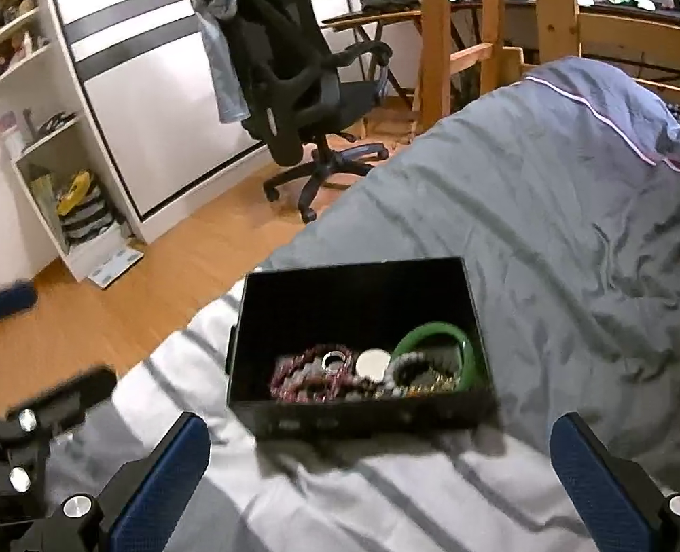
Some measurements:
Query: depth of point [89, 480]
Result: 10.1 inches.
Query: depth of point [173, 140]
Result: 75.6 inches.
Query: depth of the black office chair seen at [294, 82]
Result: 53.2 inches.
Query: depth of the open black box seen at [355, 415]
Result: 10.6 inches.
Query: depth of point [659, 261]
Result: 12.9 inches.
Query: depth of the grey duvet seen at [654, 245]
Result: 13.7 inches.
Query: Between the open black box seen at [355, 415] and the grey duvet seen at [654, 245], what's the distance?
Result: 13.8 inches.
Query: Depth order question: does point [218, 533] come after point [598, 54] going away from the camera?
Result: No.
